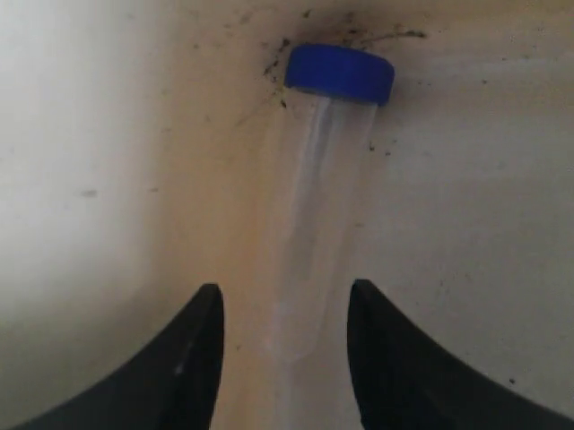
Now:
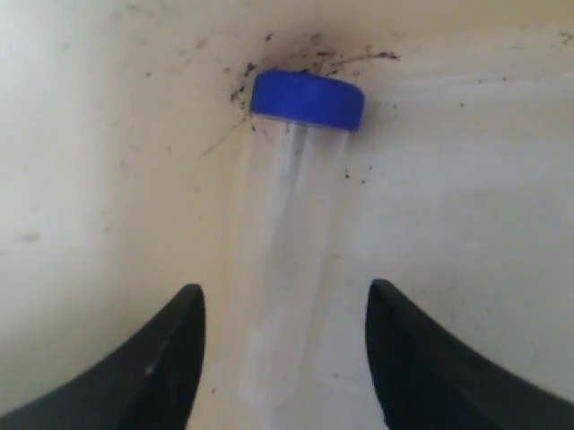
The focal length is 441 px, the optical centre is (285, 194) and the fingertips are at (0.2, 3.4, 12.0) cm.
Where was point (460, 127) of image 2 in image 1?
[481, 106]
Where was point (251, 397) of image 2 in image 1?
[274, 352]
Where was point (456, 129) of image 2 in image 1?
[477, 107]
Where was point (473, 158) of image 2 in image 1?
[492, 135]
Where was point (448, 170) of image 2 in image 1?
[468, 147]
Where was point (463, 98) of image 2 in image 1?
[486, 76]
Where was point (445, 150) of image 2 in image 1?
[465, 128]
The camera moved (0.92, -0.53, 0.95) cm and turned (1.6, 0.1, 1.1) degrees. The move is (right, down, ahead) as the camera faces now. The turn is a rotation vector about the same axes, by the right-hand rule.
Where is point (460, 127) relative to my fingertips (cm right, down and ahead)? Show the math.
In image 1: (481, 106)
Lens distortion: small
With the camera's turn undone = (481, 106) rotated by (-1.6, -0.1, -1.1) degrees = (477, 115)
Parallax in x = 477 - 460 = 17 px
Pixels from centre = 477 - 285 = 192 px
Depth = (focal length * move right - pixels from centre * move ahead) / parallax = (441 * 0.92 - 192 * 0.95) / 17 = (405.72 - 182.4) / 17 = 223.32 / 17 = 13.1 cm
Right of the camera = (x - centre x) * depth / focal length = (460 - 285) * 13.1 / 441 = 5.2 cm
Down from the camera = (y - centre y) * depth / focal length = (127 - 194) * 13.1 / 441 = -2.0 cm
Offset = (right, down, depth) - fingertips = (5.2, -2.0, 13.1) - (0.2, 3.4, 12.0) = (5.0, -5.4, 1.1) cm
Between the fingers? no
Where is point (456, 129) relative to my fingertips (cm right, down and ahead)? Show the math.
In image 1: (477, 107)
Lens distortion: small, but the shift is too small to rely on once the turn is undone
Depth by eye ~ 13.9 cm
Right of the camera = (x - centre x) * depth / focal length = (456 - 285) * 13.9 / 441 = 5.4 cm
Down from the camera = (y - centre y) * depth / focal length = (129 - 194) * 13.9 / 441 = -2.0 cm
Offset = (right, down, depth) - fingertips = (5.4, -2.0, 13.9) - (0.2, 3.4, 12.0) = (5.2, -5.4, 1.9) cm
Between the fingers? no
